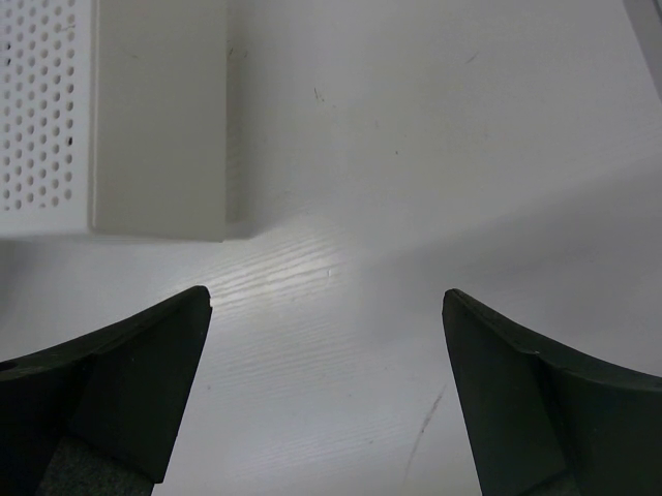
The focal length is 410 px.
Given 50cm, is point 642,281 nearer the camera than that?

yep

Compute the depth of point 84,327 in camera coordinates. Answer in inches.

That's 14.2in.

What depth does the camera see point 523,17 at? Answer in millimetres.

302mm.

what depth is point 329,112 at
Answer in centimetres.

Roughly 32.6cm from the viewpoint.

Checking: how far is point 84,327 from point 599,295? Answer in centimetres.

Straight line: 42.6cm.

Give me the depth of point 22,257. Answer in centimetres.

It's roughly 37.4cm from the lens.

